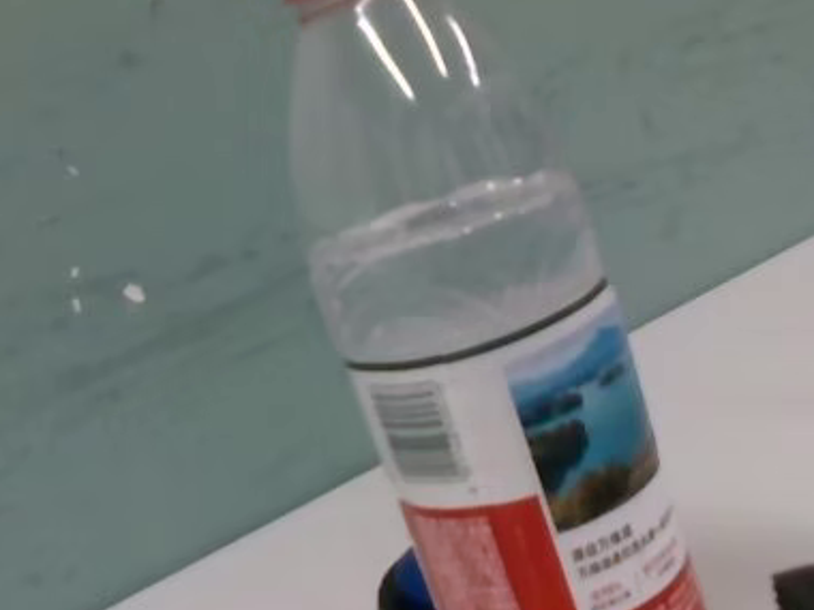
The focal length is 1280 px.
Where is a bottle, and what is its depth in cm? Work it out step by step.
Location: (470, 307)
Edge pixels: (355, 381), (612, 294)
Size in pixels = √((612 - 355)² + (381 - 294)²) = 271 px
Actual size ≈ 6.0 cm
Distance = focal length · actual size / size in pixels = 1280 · 6.0 / 271 = 28.3 cm
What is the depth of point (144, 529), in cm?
57.8
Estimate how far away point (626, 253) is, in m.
0.678
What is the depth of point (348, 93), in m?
0.280
